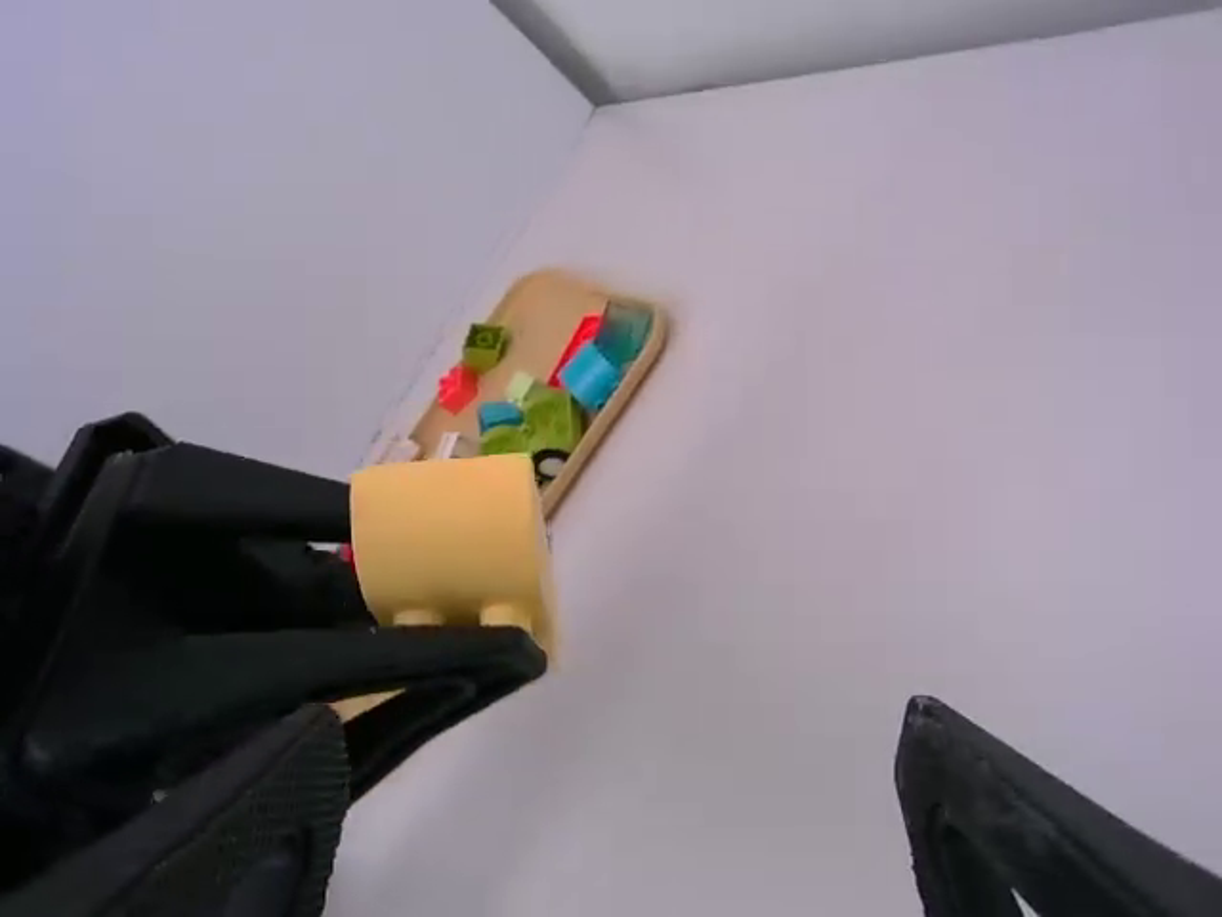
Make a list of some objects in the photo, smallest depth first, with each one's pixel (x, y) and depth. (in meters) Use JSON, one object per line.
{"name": "blue toy block", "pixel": [590, 377], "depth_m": 0.489}
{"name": "green toy block", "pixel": [554, 421], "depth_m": 0.496}
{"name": "teal toy block", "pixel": [625, 329], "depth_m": 0.504}
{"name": "green toy block", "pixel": [497, 440], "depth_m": 0.532}
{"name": "green toy block", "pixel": [522, 383], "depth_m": 0.538}
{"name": "red toy block", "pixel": [589, 325], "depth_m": 0.546}
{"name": "white toy block", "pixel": [451, 446], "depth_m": 0.547}
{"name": "blue toy block", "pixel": [491, 413], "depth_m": 0.553}
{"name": "wooden tray", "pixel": [541, 312], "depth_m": 0.645}
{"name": "green toy block", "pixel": [485, 346], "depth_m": 0.655}
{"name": "red toy block", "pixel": [459, 386], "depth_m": 0.658}
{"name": "white toy block", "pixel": [401, 449], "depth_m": 0.701}

